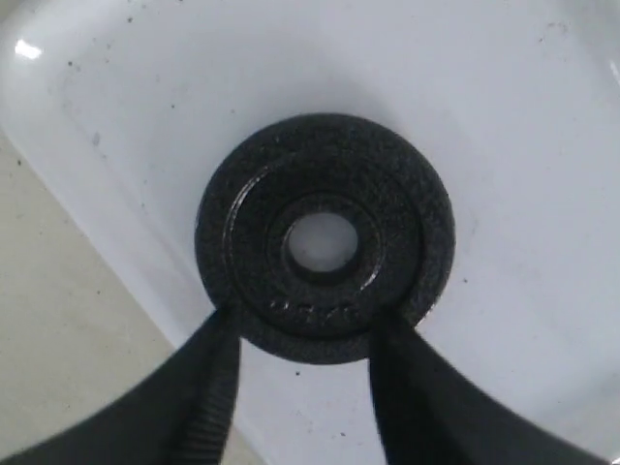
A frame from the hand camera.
Depth estimate for the black plate at pixel (x=387, y=194), please. In meters, please.
approx. 0.166 m
Depth estimate for the white tray at pixel (x=504, y=108), please. In meters, please.
approx. 0.169 m
Depth estimate for the point at (x=222, y=115), please. In meters, please.
approx. 0.173 m
Depth estimate for the point at (x=214, y=360), please. In meters, please.
approx. 0.093 m
Depth estimate for the point at (x=539, y=162), please. In meters, please.
approx. 0.173 m
Depth estimate for the point at (x=367, y=252), please. In meters, please.
approx. 0.172 m
